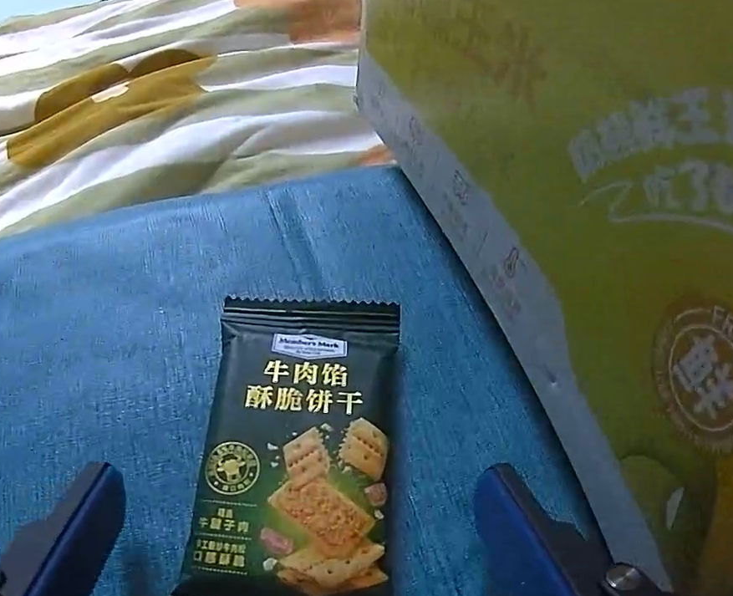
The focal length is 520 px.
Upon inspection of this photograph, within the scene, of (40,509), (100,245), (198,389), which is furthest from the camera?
(100,245)

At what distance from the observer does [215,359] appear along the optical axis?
0.132 meters

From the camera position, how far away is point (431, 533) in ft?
0.364

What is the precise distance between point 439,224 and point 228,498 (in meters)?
0.109

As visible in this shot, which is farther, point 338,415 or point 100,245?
point 100,245

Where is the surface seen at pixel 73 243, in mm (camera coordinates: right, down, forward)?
(-99, -20, 153)

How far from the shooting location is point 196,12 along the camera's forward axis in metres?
0.702

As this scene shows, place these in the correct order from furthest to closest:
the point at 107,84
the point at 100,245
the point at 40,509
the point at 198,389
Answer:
1. the point at 107,84
2. the point at 100,245
3. the point at 198,389
4. the point at 40,509

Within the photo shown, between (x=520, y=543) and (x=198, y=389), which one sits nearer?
(x=520, y=543)

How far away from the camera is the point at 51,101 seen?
1.782 feet

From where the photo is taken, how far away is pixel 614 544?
0.104 meters

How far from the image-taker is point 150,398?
4.77 inches

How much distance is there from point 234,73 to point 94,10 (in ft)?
1.428

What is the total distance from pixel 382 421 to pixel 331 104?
510mm

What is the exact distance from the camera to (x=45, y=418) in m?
0.112

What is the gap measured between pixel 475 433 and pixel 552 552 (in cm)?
5.4

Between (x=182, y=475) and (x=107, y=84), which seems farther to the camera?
(x=107, y=84)

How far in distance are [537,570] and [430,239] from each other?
0.377 feet

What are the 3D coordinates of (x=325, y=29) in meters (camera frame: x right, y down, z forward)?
(-0.050, -0.410, 0.701)

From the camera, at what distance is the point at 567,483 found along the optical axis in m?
0.121

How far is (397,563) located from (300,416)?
43 mm

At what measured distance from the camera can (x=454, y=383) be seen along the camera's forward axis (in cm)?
13.7

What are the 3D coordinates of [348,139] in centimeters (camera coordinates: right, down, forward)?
(-1.7, -17.2, 53.5)
